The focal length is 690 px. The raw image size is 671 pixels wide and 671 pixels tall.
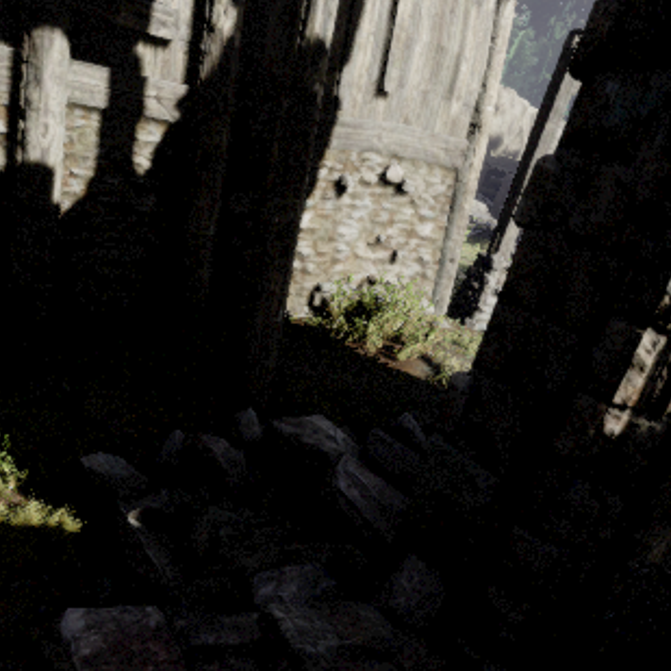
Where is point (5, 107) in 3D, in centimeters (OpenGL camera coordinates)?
(-352, 238, -735)

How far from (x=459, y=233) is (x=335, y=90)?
134 inches

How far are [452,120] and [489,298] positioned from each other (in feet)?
10.4

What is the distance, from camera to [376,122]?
1059cm

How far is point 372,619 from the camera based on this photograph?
4.03m

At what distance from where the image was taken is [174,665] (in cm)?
306

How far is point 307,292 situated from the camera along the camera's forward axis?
424 inches

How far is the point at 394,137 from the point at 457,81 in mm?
1321

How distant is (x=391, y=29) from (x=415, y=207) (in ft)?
8.33

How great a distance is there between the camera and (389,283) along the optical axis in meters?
11.0

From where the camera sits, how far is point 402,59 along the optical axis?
1045cm

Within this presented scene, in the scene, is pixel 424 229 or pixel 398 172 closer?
pixel 398 172

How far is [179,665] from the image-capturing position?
307 centimetres

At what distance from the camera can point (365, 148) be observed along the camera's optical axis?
10.6 metres

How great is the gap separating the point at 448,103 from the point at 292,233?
5030 mm

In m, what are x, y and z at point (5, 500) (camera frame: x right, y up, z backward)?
(-2.72, -1.35, -5.26)

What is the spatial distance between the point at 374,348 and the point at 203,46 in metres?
4.43

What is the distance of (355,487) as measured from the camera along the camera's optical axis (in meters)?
5.07

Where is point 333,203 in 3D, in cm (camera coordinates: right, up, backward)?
(-12, 184, -1061)
